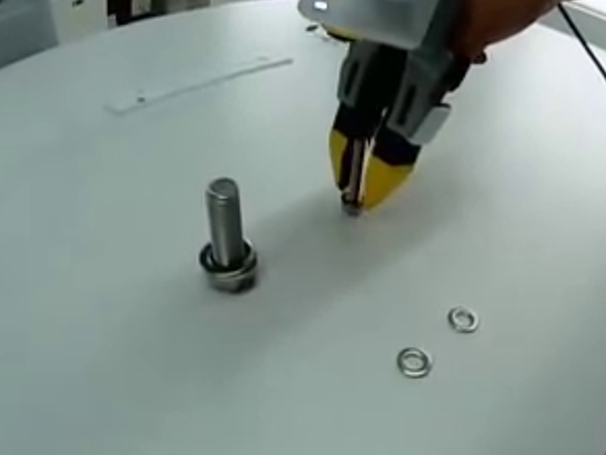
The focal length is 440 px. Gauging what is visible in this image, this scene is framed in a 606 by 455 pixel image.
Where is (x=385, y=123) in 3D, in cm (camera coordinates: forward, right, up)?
(27.9, 5.2, 6.9)

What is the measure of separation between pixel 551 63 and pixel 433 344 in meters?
1.073

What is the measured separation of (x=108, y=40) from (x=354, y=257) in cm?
87.6

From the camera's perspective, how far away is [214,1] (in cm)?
293.4

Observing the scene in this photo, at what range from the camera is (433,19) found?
0.215 m

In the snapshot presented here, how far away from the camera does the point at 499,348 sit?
0.233 m

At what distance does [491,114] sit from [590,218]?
0.241m

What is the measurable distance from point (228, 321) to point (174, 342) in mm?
34

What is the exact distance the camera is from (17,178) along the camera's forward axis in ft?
1.255

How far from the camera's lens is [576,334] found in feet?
0.792

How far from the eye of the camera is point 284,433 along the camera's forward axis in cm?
19.1

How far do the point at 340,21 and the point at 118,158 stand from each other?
0.924ft

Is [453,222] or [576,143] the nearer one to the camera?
[453,222]

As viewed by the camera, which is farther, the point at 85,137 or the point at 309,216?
the point at 85,137

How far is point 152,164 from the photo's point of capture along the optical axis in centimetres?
39.3

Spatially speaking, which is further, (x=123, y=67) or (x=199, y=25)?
(x=199, y=25)

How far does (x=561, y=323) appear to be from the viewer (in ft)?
0.816

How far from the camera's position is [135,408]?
198mm

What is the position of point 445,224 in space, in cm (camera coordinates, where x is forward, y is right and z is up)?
(33.1, 11.1, 0.4)

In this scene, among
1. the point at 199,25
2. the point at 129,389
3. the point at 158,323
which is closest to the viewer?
the point at 129,389

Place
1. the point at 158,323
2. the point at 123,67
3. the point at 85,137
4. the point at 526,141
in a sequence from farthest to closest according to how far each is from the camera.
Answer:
the point at 123,67 → the point at 526,141 → the point at 85,137 → the point at 158,323

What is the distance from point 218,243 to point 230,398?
8.9cm

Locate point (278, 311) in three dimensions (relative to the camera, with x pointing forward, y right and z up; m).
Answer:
(0.254, -0.015, -0.049)
